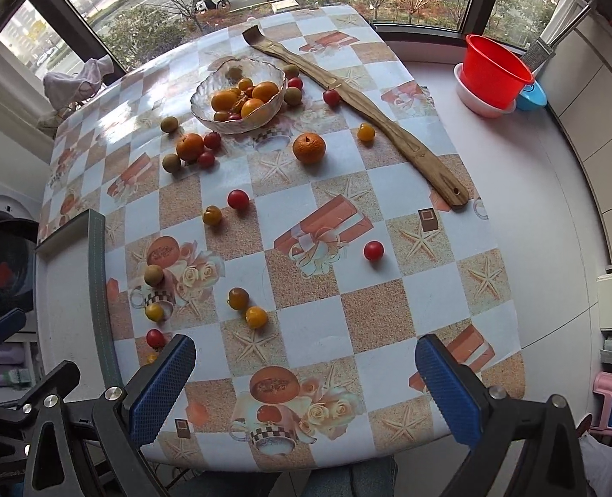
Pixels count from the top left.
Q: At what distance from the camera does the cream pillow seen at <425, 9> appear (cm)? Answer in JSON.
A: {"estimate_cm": null}
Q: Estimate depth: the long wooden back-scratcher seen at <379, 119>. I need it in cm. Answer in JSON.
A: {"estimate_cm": 29.0}
